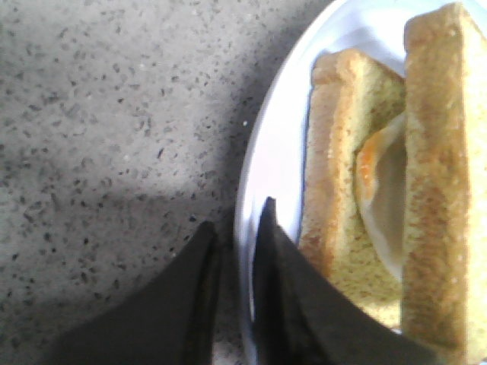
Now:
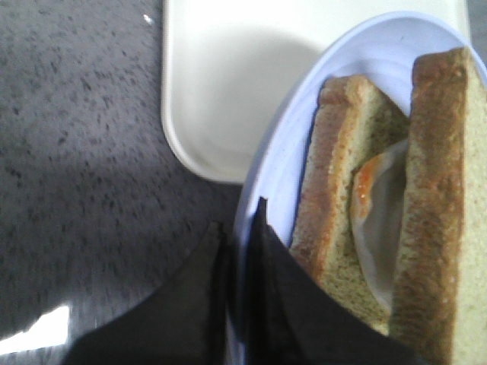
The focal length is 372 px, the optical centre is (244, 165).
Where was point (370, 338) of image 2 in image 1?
on the gripper
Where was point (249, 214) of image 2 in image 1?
moved
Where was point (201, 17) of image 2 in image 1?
out of view
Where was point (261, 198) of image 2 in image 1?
moved
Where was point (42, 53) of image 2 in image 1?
out of view
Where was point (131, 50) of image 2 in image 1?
out of view
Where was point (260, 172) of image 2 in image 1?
moved
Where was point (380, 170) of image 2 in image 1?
moved
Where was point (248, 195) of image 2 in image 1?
moved
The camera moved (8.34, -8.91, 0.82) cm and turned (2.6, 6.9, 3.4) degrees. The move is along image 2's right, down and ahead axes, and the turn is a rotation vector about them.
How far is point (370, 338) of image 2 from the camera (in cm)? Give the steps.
Same point in image 1: it moves with the camera, so can't triangulate
Estimated depth: about 6.5 cm
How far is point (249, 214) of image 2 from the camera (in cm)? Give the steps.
Same point in image 1: it moved, so can't triangulate
Estimated depth: about 11.7 cm
